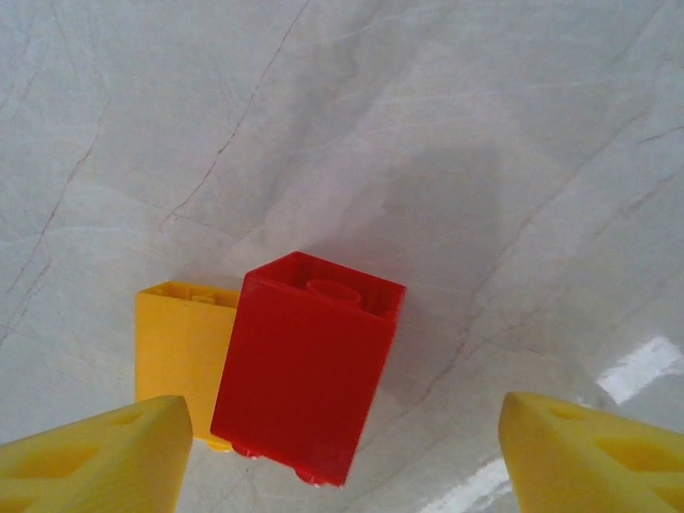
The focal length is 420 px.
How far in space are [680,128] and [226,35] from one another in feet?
0.36

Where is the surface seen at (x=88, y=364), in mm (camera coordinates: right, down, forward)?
(-80, 35, 134)

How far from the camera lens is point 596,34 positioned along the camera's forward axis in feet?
0.30

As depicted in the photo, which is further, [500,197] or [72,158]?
[72,158]

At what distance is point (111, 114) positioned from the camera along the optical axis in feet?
0.39

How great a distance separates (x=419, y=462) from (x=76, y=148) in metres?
0.13

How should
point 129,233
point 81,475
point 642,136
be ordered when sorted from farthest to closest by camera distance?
point 129,233, point 642,136, point 81,475

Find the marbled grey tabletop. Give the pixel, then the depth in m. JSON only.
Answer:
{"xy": [449, 127], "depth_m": 0.100}

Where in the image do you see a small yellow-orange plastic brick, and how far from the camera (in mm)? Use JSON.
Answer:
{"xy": [176, 337], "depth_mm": 108}

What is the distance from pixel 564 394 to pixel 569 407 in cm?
2.7

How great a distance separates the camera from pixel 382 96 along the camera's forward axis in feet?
0.34

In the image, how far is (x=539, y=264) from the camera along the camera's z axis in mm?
100

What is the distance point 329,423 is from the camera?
0.272ft

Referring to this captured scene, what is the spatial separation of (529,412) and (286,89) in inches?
3.62

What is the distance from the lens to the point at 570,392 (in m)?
0.10

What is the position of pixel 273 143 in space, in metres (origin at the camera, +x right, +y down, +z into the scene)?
(-0.017, -0.030, 0.110)

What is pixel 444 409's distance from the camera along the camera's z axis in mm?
111

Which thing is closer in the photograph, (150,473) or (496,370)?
(150,473)

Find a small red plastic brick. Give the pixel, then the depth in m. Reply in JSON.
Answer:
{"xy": [309, 374], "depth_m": 0.082}

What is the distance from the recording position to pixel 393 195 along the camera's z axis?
105mm
